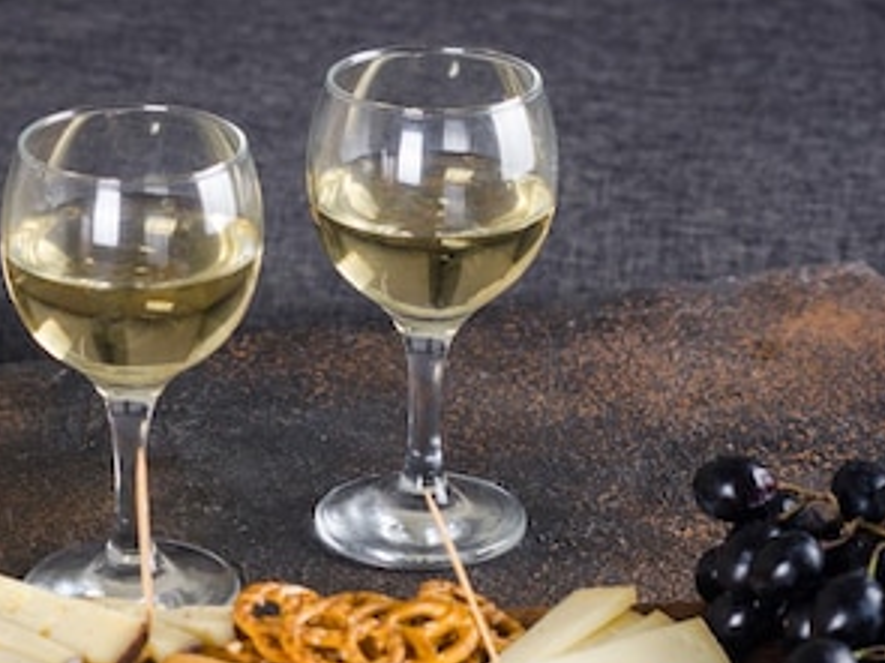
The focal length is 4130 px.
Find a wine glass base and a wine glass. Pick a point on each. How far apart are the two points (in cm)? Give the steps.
Wine glass base: pixel (127, 577), depth ≈ 130.1 cm
Wine glass: pixel (430, 259), depth ≈ 128.5 cm
Gap in the image plane ≈ 13.8 cm
Depth gap = 130.1 - 128.5 = 1.6 cm
Straight-line distance = sqrt(gap in the image plane^2 + depth gap^2) = sqrt(13.8^2 + 1.6^2) = 13.9 cm
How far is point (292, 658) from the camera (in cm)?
122.6
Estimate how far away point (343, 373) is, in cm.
144.9
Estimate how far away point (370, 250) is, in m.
1.288
